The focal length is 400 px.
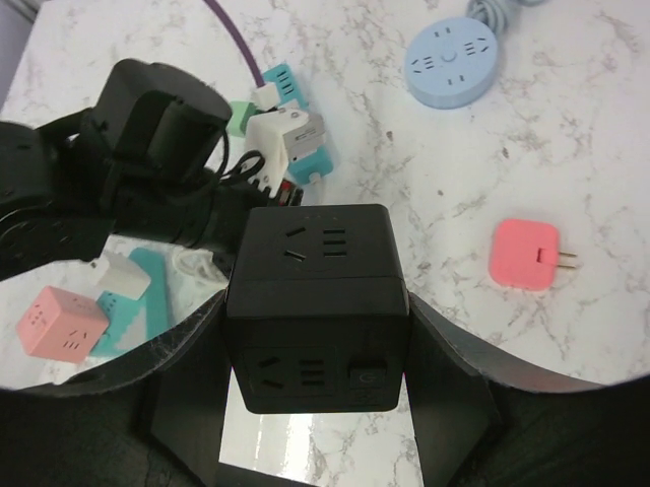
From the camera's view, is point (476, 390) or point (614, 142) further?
point (614, 142)

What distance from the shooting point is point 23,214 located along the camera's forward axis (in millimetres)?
201

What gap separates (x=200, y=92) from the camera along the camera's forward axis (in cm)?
24.2

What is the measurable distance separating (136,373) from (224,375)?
0.051 metres

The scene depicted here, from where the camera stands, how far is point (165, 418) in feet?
0.255

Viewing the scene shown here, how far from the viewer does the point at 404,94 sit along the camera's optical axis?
480mm

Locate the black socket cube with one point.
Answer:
[317,255]

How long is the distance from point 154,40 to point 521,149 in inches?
22.78

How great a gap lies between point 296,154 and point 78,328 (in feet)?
1.041

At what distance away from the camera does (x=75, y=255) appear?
0.237 metres

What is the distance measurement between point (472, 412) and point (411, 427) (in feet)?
1.116

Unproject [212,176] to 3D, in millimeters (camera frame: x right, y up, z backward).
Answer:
(-82, 51, -297)

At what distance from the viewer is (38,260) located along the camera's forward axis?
222 millimetres

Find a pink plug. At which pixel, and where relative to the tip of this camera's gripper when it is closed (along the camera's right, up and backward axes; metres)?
[523, 255], offset (0.193, 0.011, -0.227)

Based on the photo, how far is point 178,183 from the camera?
0.261 metres

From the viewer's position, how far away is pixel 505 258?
381 mm

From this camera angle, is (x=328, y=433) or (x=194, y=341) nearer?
(x=194, y=341)

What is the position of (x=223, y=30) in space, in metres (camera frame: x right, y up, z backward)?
(-0.151, 0.324, -0.598)

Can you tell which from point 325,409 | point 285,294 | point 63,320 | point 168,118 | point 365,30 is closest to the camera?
point 285,294
